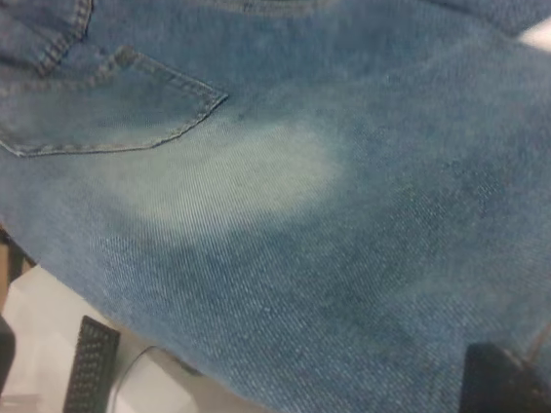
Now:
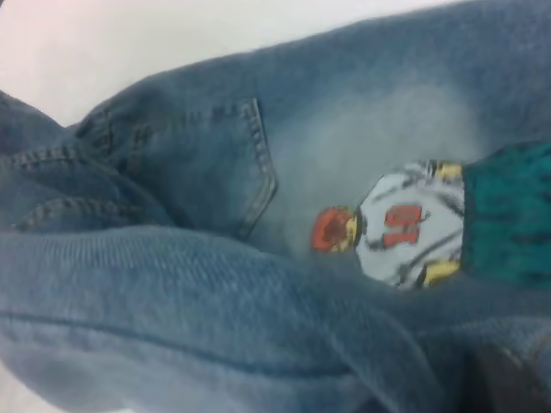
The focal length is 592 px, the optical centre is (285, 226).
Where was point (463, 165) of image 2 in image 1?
out of view
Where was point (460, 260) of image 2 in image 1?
out of view
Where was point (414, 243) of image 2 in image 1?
out of view
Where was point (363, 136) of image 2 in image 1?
out of view
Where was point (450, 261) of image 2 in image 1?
out of view
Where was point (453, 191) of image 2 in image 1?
out of view
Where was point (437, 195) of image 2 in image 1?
out of view
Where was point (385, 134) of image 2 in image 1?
out of view
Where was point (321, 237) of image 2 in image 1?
out of view
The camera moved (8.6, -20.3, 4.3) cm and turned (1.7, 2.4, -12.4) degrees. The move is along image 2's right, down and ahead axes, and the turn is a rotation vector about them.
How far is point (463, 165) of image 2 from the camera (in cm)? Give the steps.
In image 1: out of view, so can't triangulate
Depth: about 27.9 cm
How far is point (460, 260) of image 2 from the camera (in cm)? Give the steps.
In image 1: out of view, so can't triangulate
Depth: about 26.5 cm
